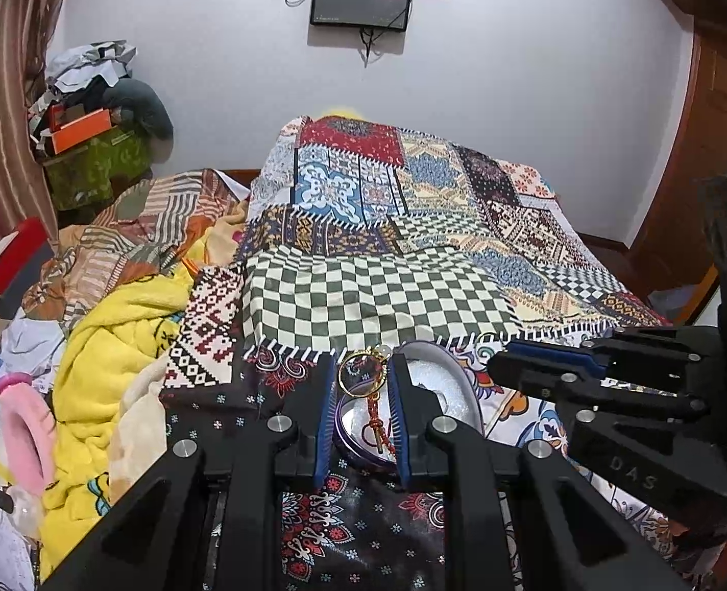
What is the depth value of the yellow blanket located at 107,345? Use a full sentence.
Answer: The camera is separated from the yellow blanket located at 107,345 by 267 millimeters.
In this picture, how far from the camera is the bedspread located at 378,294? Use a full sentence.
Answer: The camera is separated from the bedspread located at 378,294 by 293 millimeters.
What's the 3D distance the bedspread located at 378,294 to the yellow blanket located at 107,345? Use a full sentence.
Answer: The bedspread located at 378,294 and the yellow blanket located at 107,345 are 313 millimeters apart.
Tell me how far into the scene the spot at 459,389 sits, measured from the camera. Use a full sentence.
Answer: The depth of the spot at 459,389 is 213 millimeters.
